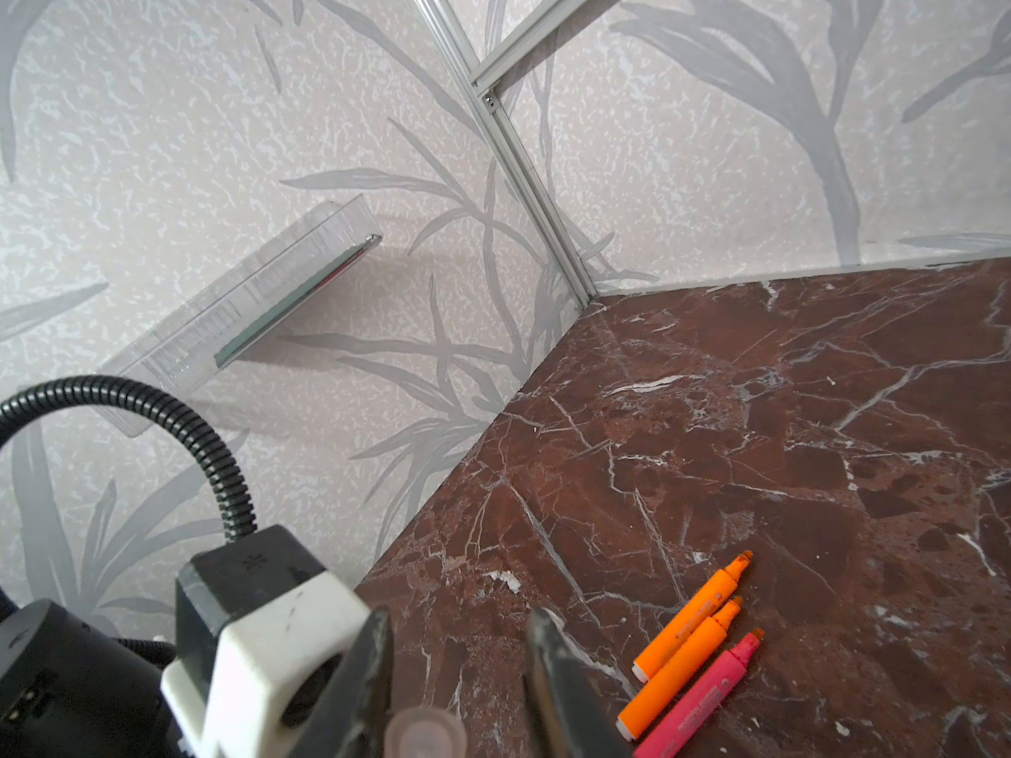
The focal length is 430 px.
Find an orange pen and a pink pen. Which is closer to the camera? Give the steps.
Orange pen: pixel (719, 588), depth ≈ 31.6 cm
Pink pen: pixel (698, 703), depth ≈ 27.6 cm
Compare the depths: 27.6 < 31.6
Closer: pink pen
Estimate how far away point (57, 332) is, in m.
0.482
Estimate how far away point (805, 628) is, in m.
0.282
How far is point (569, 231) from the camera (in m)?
0.773
